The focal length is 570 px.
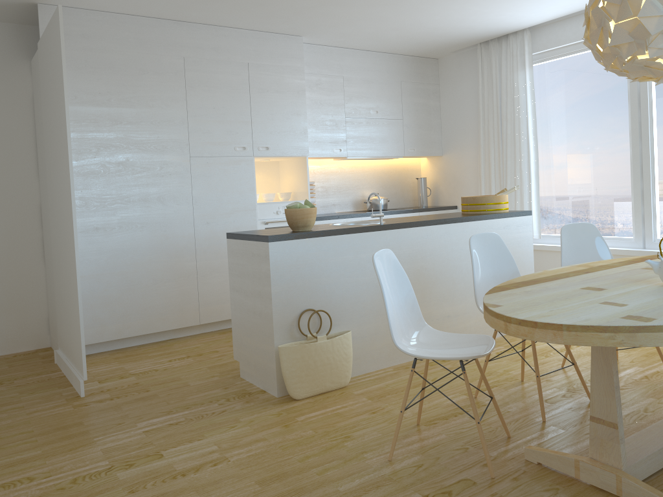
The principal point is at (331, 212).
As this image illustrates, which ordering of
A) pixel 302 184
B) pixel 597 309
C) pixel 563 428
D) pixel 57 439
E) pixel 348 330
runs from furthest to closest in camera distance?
pixel 302 184 > pixel 348 330 > pixel 57 439 > pixel 563 428 > pixel 597 309

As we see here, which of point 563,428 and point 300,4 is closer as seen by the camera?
point 563,428

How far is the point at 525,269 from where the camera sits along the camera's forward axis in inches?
181

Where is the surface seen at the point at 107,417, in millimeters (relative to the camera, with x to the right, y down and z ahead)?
(-1245, 1137, 3181)

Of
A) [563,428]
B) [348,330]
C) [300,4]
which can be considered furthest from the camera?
[300,4]

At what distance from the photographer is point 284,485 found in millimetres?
2328

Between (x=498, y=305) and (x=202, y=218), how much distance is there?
3.34 meters

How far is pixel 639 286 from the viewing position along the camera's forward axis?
2357 millimetres

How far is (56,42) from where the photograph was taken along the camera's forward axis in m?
3.61

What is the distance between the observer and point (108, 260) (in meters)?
4.54

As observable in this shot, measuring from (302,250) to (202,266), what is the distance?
1.82m

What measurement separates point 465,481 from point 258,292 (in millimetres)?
1644

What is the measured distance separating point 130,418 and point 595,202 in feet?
14.4

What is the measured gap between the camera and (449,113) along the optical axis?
6.73 meters

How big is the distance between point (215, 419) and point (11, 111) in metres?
3.23

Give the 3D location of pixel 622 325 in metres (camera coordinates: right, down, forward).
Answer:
(0.89, 0.34, 1.75)

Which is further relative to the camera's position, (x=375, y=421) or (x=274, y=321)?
(x=274, y=321)

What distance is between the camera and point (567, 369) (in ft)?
11.7

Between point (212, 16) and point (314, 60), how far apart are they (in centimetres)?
134

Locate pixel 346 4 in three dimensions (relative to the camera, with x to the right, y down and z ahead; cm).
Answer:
(12, -169, 467)

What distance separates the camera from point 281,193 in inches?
225

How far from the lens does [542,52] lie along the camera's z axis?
570 centimetres
